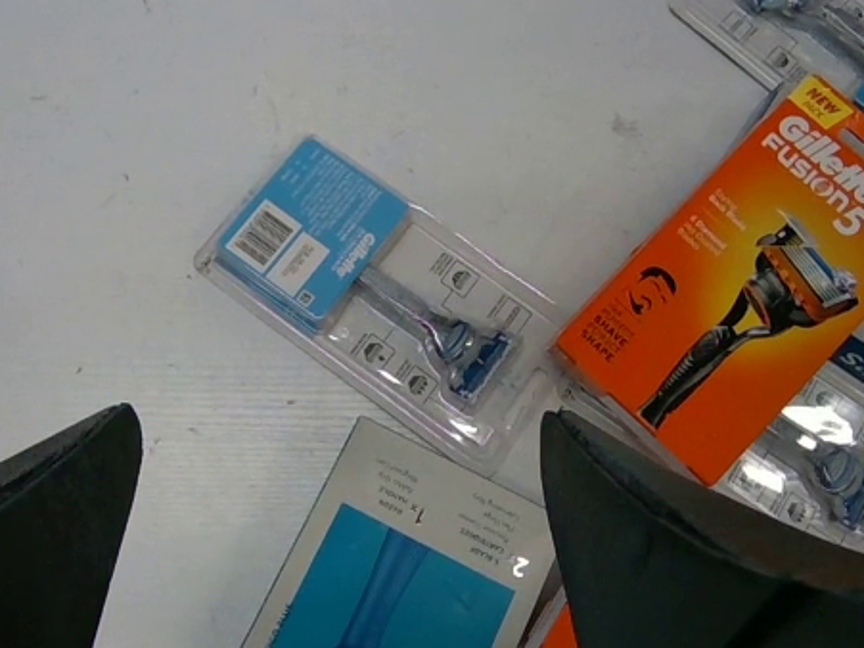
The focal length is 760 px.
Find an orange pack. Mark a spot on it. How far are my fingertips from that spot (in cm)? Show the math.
Where the fingertips would meet: pixel (342, 421), depth ≈ 14.9 cm
Orange pack: pixel (723, 315), depth ≈ 36.1 cm
Forward = object depth − fingertip depth = 36.1 − 14.9 = 21.2 cm
Right of the fingertips ≈ 17.6 cm
Down from the fingertips ≈ -2.6 cm
Straight-line distance = √(forward² + right² + down²) = √(21.2² + 17.6² + (-2.6)²) = 27.7 cm
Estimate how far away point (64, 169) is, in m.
0.420
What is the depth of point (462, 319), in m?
0.407
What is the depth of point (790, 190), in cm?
37.0
